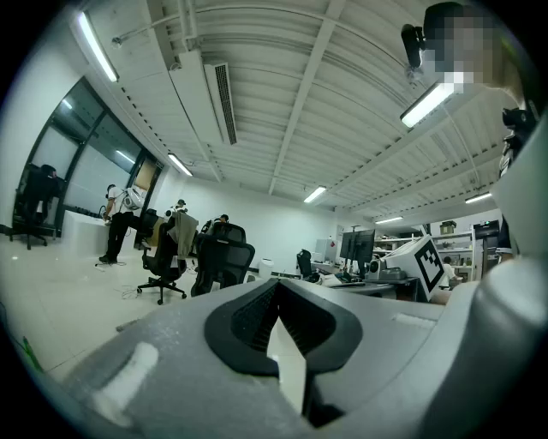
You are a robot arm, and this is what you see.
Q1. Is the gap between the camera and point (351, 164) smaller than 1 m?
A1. No

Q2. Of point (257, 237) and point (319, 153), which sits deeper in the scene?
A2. point (257, 237)

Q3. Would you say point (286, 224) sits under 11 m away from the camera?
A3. Yes

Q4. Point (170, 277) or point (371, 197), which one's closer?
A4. point (170, 277)

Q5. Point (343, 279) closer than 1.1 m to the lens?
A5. No

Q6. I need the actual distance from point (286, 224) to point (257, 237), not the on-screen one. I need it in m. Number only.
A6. 1.08

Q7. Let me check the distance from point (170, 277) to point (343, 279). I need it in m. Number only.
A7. 2.20

